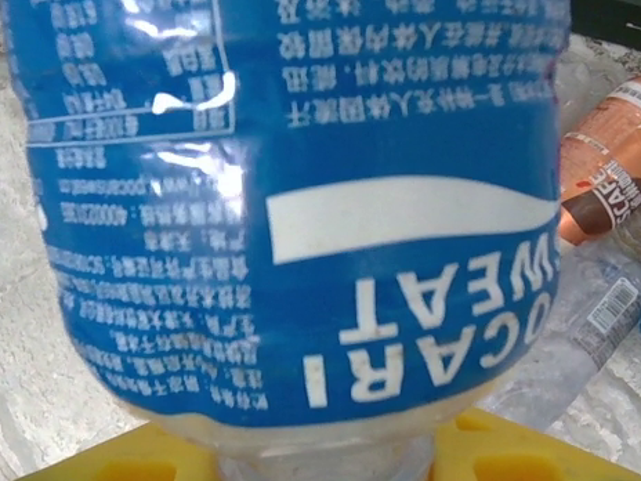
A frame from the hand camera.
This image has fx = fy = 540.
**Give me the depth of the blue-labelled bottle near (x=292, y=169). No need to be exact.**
2 inches

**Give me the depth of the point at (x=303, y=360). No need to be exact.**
2 inches

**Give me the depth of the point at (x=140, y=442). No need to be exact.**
3 inches

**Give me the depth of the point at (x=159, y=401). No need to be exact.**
2 inches

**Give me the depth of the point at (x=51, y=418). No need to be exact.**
14 inches

